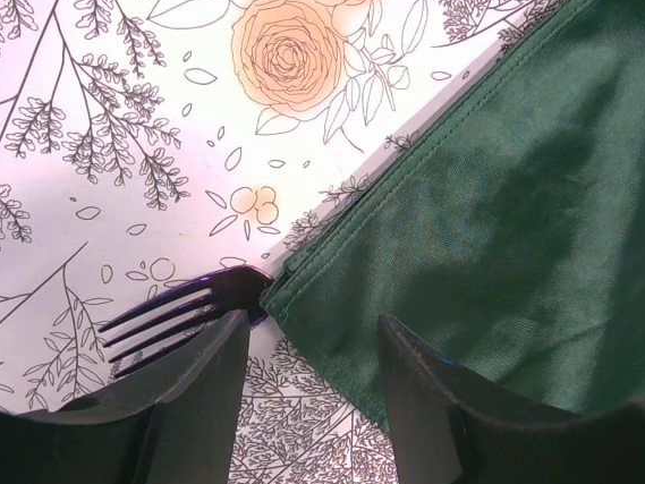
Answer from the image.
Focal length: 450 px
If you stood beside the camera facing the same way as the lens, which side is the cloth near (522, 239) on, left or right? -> Right
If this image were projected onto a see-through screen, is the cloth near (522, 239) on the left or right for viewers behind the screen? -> Left
